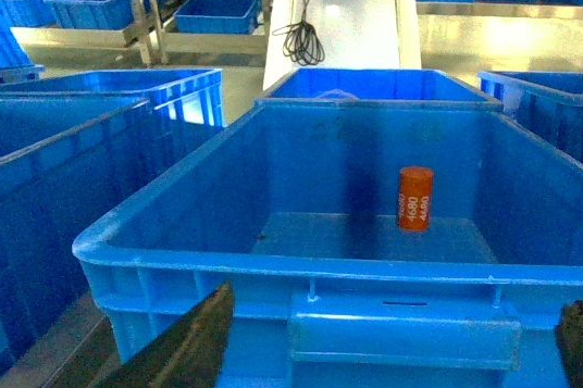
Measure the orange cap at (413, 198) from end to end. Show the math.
True size ≈ 8.5 cm
Opposite edges: (411, 229), (417, 166)
Size in the image = √((417 − 411)² + (229 − 166)²) = 63 px
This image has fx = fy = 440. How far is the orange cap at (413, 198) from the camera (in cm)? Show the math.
Depth = focal length × true size ÷ size in the image = 440 × 8.5 ÷ 63 = 59.4 cm
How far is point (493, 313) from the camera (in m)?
0.194
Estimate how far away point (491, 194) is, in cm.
55.6
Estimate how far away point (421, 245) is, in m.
0.565
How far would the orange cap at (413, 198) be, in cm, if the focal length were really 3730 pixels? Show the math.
Depth = focal length × true size ÷ size in the image = 3730 × 8.5 ÷ 63 = 503.3 cm
